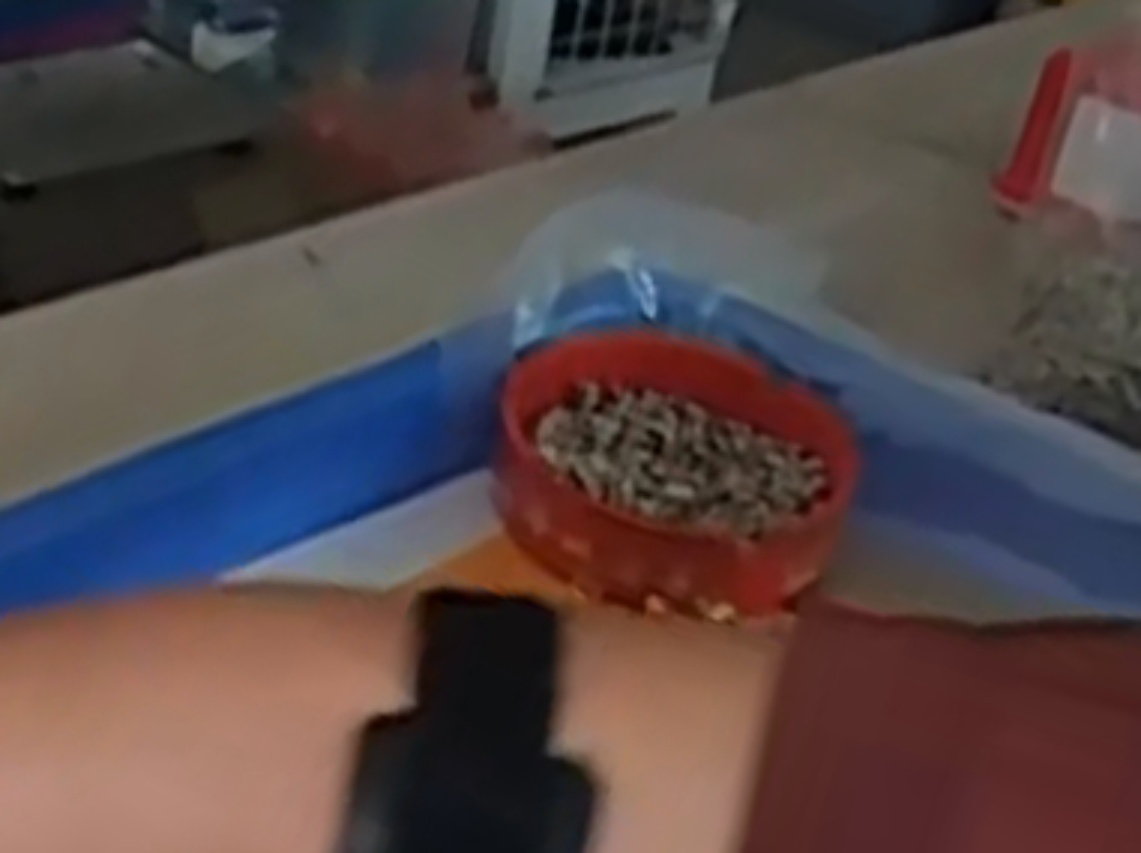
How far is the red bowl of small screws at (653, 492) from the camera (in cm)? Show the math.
Endpoints: (493, 469), (859, 469)
Actual size ~ 10.4 cm
Size in the image = 859 - 493 = 366 px
Focal length ~ 2280 px
Distance = focal length * actual size / size in the image = 2280 * 10.4 / 366 = 64.8 cm
